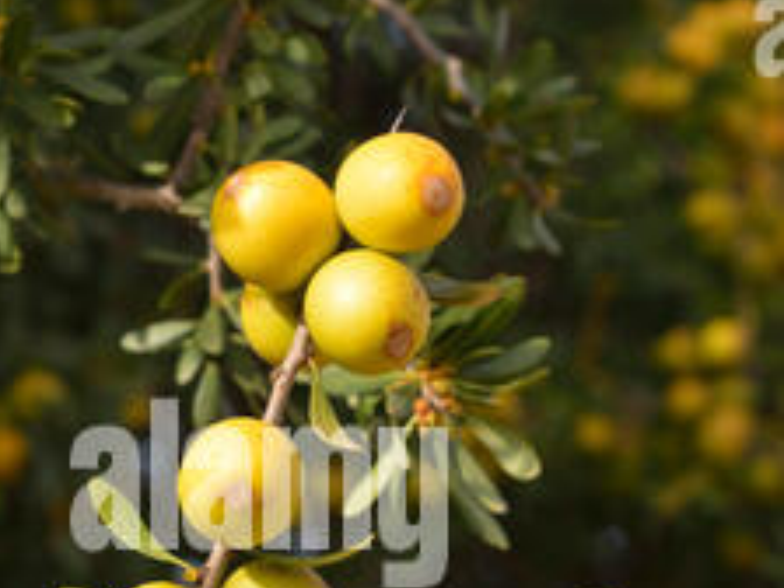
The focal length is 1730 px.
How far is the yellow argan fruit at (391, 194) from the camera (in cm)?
98.4
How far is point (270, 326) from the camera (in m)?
1.065
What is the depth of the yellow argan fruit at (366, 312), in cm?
97.4
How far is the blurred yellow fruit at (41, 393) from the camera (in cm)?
257.6
